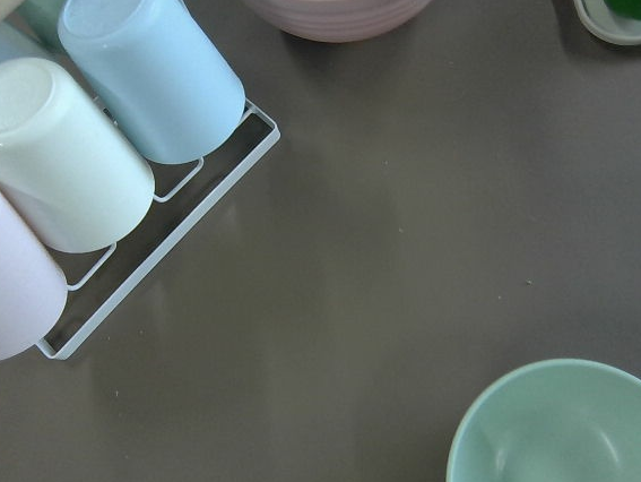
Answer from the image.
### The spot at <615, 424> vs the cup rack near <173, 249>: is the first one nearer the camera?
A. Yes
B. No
A. Yes

